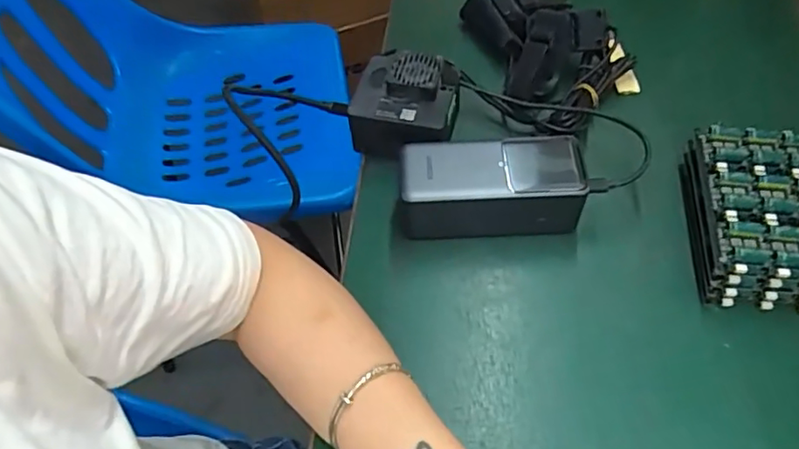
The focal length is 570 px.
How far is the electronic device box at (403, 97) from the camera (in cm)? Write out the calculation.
Edges: (348, 105), (458, 105)
Physical size ≈ 8.8 cm
Apparent size = 458 − 348 = 110 px
Depth = focal length × physical size / apparent size = 570 × 8.8 / 110 = 45.6 cm
